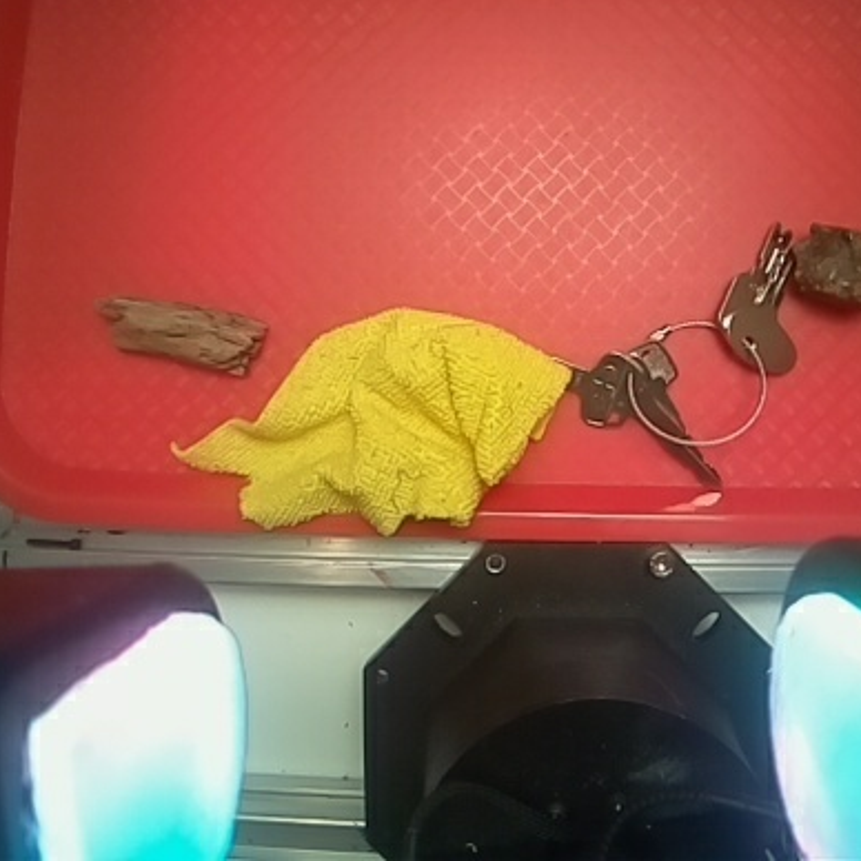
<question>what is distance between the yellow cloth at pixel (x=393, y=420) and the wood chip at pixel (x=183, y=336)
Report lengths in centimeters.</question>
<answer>about 9 cm</answer>
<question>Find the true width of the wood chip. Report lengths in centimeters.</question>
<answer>about 2 cm</answer>
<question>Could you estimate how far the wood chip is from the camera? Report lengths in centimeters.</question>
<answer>about 28 cm</answer>
